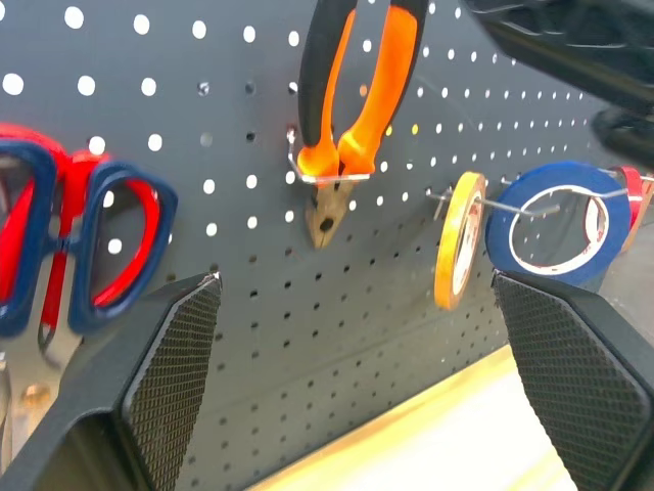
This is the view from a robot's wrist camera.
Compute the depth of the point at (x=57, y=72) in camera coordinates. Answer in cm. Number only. 15.6
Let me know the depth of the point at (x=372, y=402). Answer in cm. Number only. 38.6
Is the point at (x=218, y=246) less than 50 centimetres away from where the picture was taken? yep
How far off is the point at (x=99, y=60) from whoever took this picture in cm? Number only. 16.2
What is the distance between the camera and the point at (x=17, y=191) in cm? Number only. 14.9
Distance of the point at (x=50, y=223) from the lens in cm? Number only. 15.8
